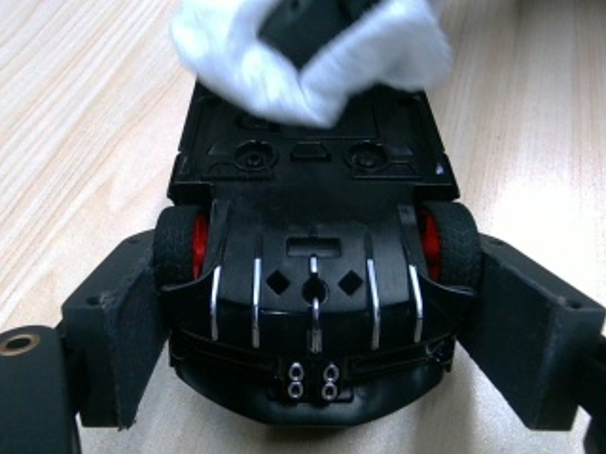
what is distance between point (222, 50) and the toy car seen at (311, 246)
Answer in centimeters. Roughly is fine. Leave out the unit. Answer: 5
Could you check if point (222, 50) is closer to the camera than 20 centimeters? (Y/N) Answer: Y
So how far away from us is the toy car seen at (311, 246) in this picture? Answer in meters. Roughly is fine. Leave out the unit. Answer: 0.08
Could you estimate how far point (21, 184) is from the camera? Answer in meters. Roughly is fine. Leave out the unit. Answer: 0.15
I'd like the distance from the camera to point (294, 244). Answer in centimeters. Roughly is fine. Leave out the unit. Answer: 8
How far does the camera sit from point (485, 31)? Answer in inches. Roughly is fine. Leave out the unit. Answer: 7
